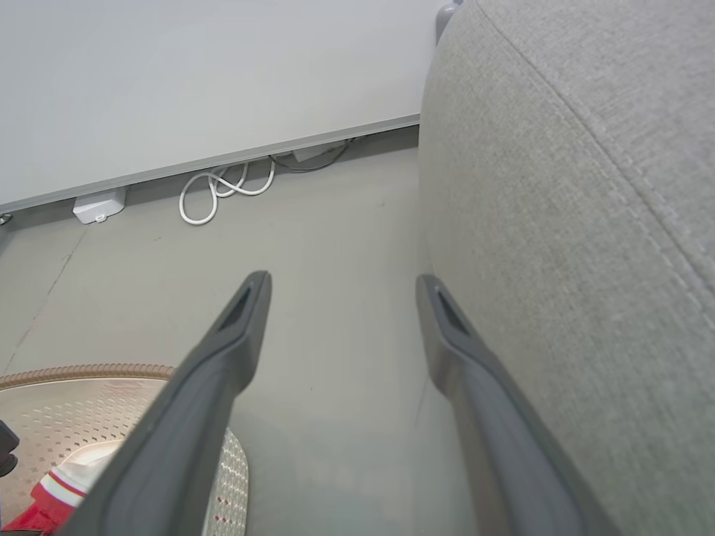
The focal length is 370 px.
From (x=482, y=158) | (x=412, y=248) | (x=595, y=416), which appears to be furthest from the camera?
(x=412, y=248)

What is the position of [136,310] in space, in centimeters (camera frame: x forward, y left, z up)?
(55.2, 34.5, -6.7)

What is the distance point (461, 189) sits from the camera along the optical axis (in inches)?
9.04

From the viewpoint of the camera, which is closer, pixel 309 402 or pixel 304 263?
pixel 309 402

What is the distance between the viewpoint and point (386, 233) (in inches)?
22.76

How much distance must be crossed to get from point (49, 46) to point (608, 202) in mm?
698

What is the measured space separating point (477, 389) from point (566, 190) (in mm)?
105

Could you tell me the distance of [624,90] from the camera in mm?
139

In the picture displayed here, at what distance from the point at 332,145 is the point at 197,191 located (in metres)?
0.287

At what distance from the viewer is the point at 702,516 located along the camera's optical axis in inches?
3.23

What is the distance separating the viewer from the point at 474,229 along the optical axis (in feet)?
0.682

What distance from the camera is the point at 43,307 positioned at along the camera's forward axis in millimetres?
584

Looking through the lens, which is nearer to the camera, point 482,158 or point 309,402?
point 482,158

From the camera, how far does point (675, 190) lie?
110 millimetres

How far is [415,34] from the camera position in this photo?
534 millimetres

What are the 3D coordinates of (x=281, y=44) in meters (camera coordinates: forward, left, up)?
(0.521, 0.112, 0.328)

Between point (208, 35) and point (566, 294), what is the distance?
57.9 centimetres

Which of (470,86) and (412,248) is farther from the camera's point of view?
(412,248)

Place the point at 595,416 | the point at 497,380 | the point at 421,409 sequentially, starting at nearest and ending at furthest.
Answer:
the point at 497,380
the point at 595,416
the point at 421,409

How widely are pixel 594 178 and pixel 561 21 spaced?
110mm

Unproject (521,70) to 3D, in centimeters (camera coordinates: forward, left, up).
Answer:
(18.6, -8.4, 10.2)

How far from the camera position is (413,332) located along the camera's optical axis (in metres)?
0.467

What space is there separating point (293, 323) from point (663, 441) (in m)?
0.441
